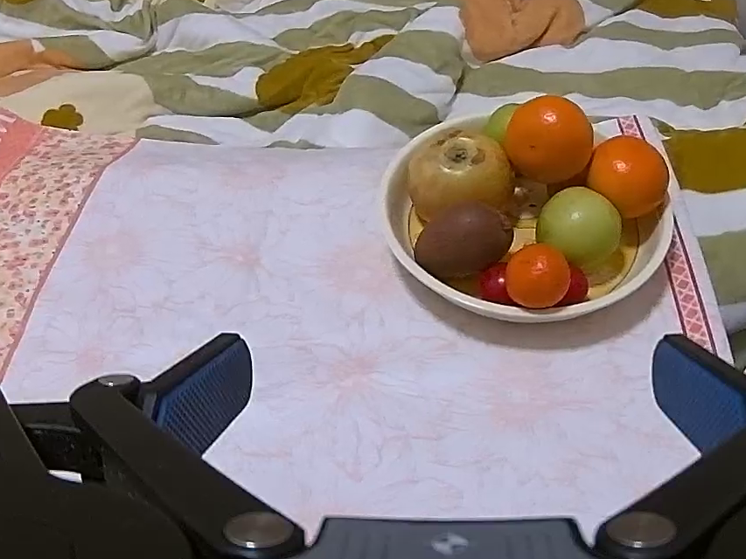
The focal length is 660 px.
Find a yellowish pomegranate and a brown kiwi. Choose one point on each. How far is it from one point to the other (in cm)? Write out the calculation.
Yellowish pomegranate: at (461, 172), depth ≈ 42.3 cm
Brown kiwi: at (461, 240), depth ≈ 39.3 cm
Gap in the image plane ≈ 4.2 cm
Depth gap = 42.3 − 39.3 = 3.0 cm
Straight-line distance = √(gap in the image plane² + depth gap²) = √(4.2² + 3.0²) = 5.2 cm
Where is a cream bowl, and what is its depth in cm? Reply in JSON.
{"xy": [640, 275], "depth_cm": 38.9}
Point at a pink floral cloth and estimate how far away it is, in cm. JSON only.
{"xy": [299, 297], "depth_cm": 41.9}
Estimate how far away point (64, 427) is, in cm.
8.1
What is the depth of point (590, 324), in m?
0.403
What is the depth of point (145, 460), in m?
0.069
